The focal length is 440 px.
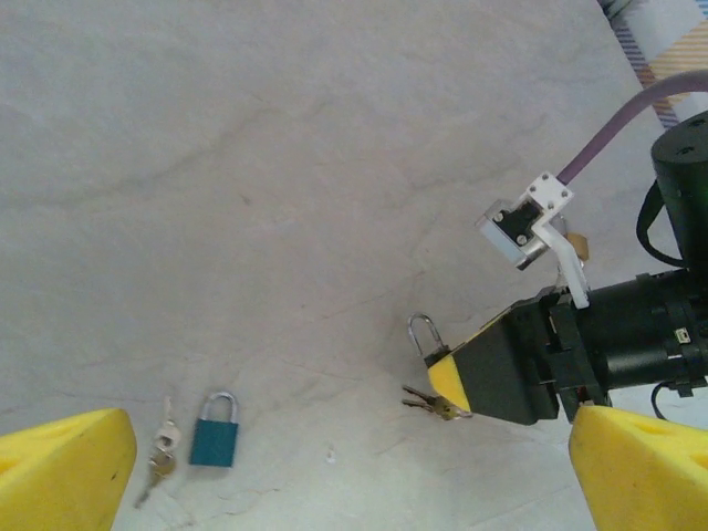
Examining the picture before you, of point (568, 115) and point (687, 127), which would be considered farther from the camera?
point (568, 115)

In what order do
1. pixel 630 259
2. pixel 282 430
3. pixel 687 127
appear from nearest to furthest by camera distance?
pixel 687 127, pixel 282 430, pixel 630 259

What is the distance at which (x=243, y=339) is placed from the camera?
28.5cm

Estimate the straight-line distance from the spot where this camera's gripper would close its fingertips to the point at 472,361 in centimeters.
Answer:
17.3

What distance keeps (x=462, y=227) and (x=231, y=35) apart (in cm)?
26.4

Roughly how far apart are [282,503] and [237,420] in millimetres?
56

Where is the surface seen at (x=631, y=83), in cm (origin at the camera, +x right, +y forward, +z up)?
(41.5, 62.9, 26.9)

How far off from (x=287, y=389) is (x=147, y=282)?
4.43 inches

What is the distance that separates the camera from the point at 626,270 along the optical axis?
0.47 meters

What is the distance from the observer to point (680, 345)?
20.9 cm

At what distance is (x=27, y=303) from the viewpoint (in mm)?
246

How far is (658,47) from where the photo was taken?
27.35 inches

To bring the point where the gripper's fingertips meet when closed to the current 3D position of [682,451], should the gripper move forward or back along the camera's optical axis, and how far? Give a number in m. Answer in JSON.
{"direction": "back", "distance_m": 0.023}

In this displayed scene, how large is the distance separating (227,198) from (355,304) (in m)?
0.12

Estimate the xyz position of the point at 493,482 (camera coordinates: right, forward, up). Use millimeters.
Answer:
(107, 315, -158)

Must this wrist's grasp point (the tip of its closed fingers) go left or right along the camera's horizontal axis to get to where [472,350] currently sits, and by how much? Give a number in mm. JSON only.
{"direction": "right", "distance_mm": 71}

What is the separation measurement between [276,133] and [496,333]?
0.23 m

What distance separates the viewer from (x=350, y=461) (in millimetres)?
282

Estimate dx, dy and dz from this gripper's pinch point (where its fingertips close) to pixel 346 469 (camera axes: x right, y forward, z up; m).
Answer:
(-0.001, 0.187, -0.096)

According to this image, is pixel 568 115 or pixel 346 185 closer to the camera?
pixel 346 185

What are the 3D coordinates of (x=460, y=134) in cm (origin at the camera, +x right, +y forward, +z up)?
(11.5, 44.2, 13.5)

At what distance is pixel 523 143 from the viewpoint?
1.566 feet

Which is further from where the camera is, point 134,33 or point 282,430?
point 134,33

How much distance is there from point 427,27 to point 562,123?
199 millimetres

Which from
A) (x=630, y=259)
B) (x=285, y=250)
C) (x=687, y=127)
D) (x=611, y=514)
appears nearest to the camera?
(x=611, y=514)

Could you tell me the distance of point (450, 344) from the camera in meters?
0.34

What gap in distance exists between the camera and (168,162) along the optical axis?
0.31 metres
